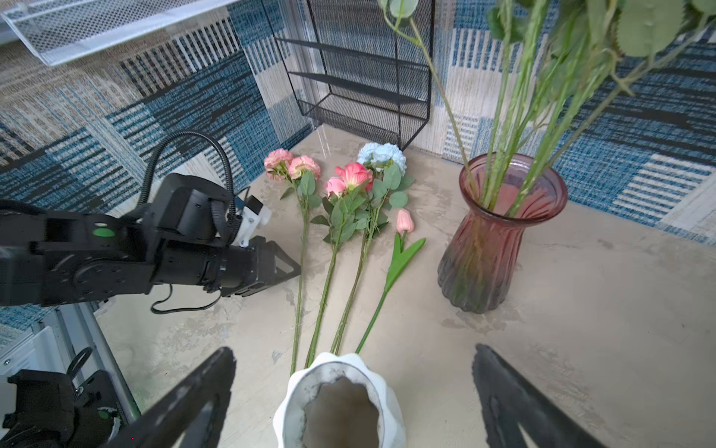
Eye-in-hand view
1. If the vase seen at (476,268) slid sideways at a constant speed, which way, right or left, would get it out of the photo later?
Left.
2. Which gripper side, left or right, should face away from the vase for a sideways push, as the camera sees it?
Left.
